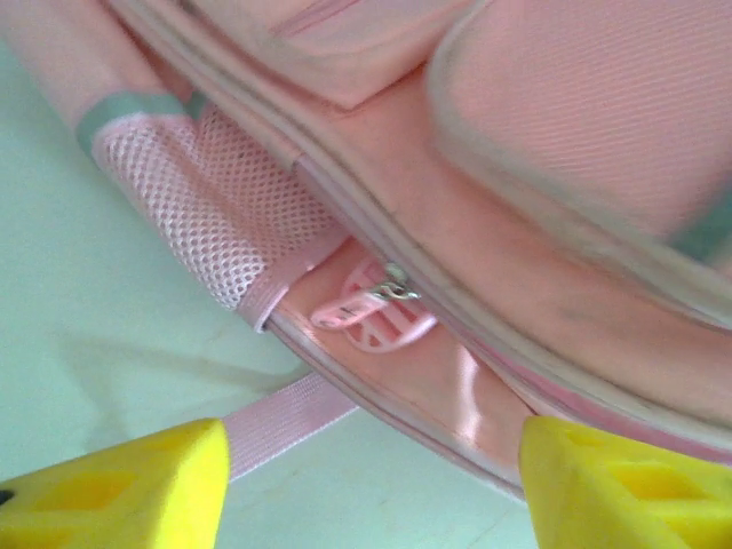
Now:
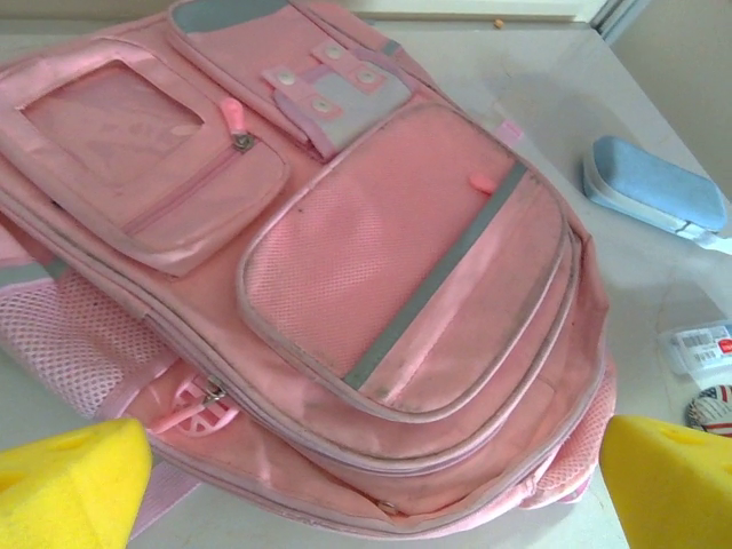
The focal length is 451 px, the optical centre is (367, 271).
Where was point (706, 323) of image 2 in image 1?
out of view
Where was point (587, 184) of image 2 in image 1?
out of view
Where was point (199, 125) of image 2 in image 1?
out of view
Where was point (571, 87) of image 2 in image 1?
out of view
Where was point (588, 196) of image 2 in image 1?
out of view
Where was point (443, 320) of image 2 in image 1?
out of view
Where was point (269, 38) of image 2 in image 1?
out of view
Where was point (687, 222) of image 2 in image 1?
out of view
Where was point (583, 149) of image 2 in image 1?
out of view
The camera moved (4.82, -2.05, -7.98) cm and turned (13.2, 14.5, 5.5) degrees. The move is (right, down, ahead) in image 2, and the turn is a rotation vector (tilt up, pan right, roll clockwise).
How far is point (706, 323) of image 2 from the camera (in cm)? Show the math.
Match in image 1: out of view, so can't triangulate
Depth ~ 44.9 cm
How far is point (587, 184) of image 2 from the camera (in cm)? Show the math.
Match in image 1: out of view, so can't triangulate
Depth ~ 49.1 cm
